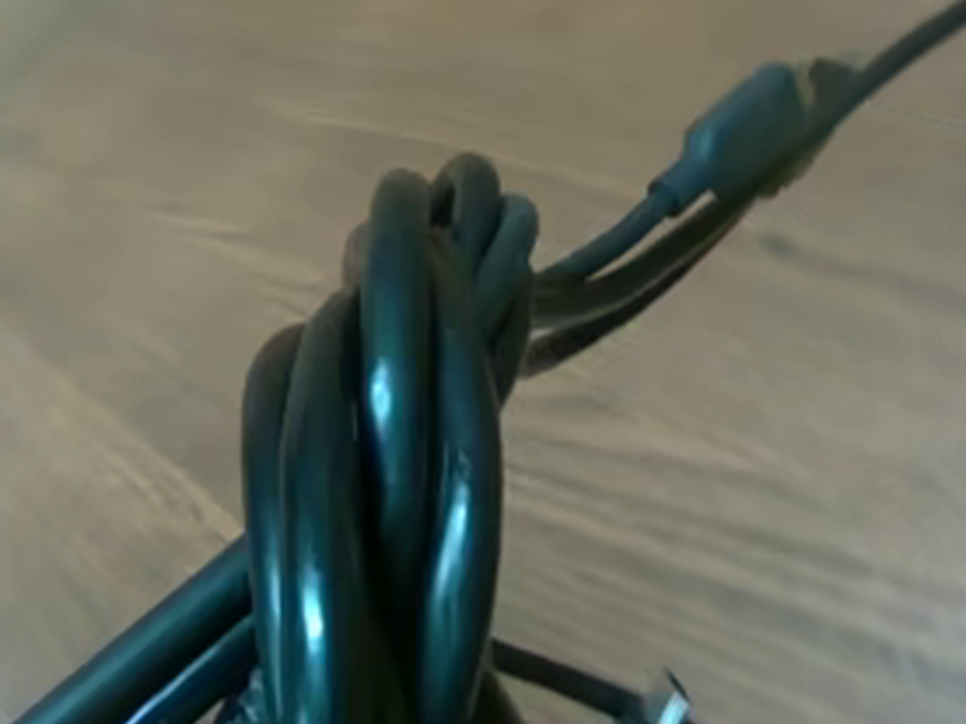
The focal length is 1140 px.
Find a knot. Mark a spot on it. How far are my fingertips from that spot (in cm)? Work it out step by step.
Where the fingertips would meet: pixel (404, 698), depth ≈ 9.5 cm
Knot: pixel (383, 379), depth ≈ 8.0 cm
Forward = object depth - fingertip depth = 8.0 - 9.5 = -1.5 cm
Right of the fingertips ≈ -0.1 cm
Down from the fingertips ≈ -2.8 cm
Straight-line distance = sqrt(forward^2 + right^2 + down^2) = sqrt((-1.5)^2 + (-0.1)^2 + (-2.8)^2) = 3.2 cm
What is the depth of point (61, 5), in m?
0.955
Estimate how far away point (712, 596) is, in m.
0.381
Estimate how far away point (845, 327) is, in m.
0.414
